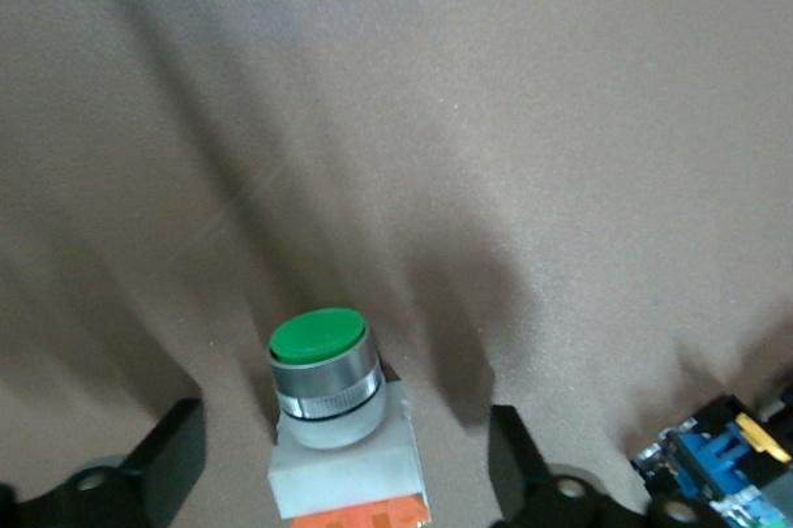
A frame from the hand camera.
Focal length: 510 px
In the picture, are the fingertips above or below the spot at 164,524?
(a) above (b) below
a
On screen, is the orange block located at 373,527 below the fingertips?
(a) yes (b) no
a
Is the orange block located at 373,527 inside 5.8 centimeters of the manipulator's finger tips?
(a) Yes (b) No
a
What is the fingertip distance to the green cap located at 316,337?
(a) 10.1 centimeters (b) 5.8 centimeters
b
